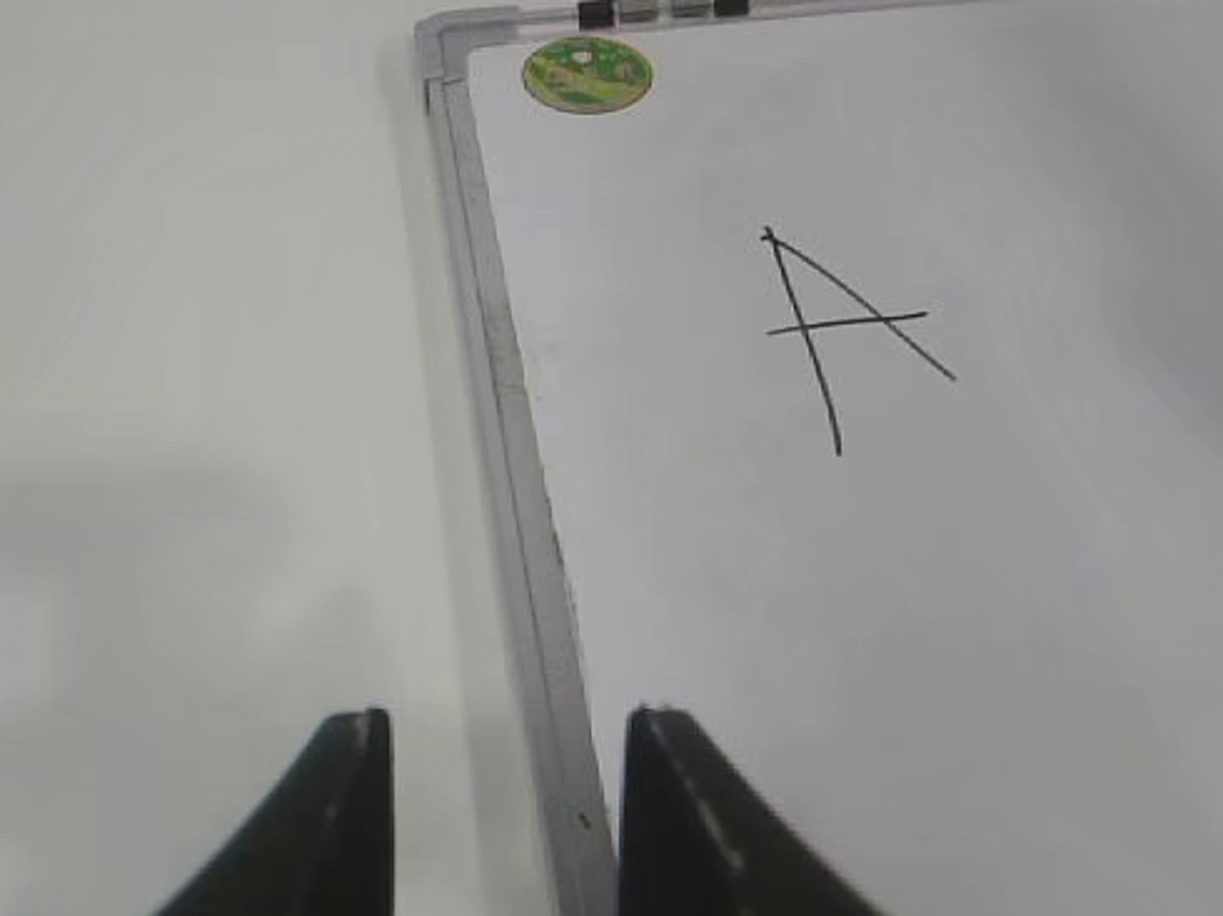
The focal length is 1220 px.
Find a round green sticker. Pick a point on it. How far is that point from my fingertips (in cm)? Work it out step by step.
Where the fingertips would meet: at (512, 838), depth ≈ 12.0 cm
Round green sticker: at (575, 73), depth ≈ 54.3 cm
Forward = object depth − fingertip depth = 54.3 − 12.0 = 42.3 cm
Right of the fingertips ≈ 3.7 cm
Down from the fingertips ≈ -21.3 cm
Total distance = √(forward² + right² + down²) = √(42.3² + 3.7² + (-21.3)²) = 47.5 cm
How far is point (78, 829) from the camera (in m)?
0.331
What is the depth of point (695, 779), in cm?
10.0
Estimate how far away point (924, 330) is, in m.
0.442
